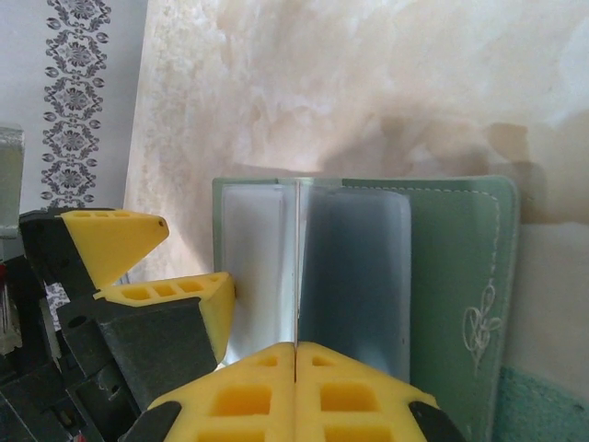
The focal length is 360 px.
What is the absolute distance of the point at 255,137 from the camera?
7.43 inches

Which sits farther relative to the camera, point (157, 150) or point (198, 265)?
point (157, 150)

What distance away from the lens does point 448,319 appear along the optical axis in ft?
0.30

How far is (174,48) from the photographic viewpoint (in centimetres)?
33.1

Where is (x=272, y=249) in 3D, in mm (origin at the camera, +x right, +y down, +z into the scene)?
(-9, 10, 148)

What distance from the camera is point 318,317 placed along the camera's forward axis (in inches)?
4.93

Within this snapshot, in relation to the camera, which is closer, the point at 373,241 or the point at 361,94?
the point at 373,241

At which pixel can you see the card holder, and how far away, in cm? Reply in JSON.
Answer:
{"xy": [451, 267], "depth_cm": 9.1}

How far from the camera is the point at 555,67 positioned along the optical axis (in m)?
0.08

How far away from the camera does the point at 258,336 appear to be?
16.0cm

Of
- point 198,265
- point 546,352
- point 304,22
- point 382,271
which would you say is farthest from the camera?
point 198,265

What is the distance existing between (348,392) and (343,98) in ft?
0.33

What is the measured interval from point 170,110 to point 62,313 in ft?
0.81

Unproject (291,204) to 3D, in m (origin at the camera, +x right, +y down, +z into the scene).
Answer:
(-0.001, -0.008, 0.139)

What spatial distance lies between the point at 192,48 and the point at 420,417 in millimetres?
301

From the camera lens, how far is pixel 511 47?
3.27 inches

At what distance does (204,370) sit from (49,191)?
0.52m

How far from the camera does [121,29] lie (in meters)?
0.50
